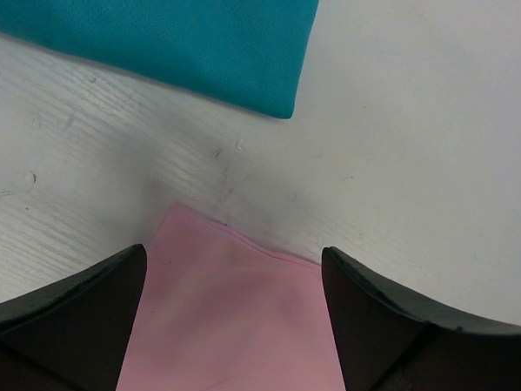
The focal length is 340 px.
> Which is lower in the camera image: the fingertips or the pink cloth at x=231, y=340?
the pink cloth at x=231, y=340
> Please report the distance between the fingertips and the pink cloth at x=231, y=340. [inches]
3.3in
